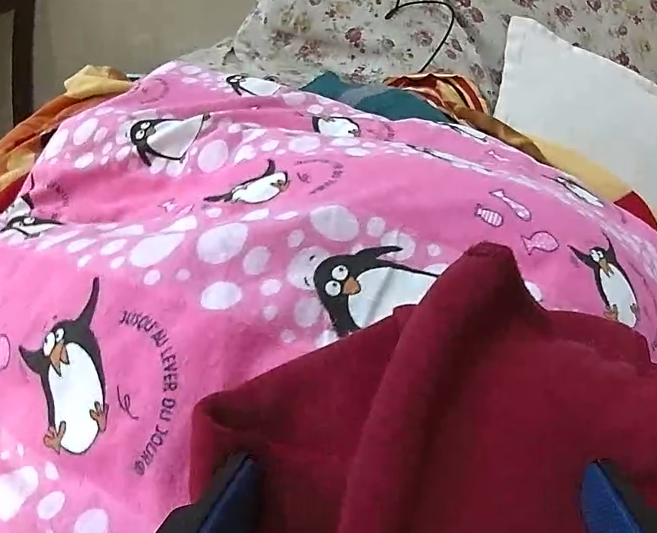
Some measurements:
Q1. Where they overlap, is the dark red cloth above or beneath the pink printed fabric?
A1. Above

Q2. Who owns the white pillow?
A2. I can't tell from the photo who owns the white pillow.

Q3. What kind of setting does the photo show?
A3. It shows an indoor spot that looks like a bed or sofa, with soft fabrics and cushions.

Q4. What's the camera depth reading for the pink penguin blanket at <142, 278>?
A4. 0.154 metres

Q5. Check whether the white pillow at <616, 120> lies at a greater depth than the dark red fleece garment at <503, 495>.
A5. yes

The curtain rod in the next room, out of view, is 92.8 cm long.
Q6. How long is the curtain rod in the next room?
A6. The curtain rod in the next room is 92.8 cm long.

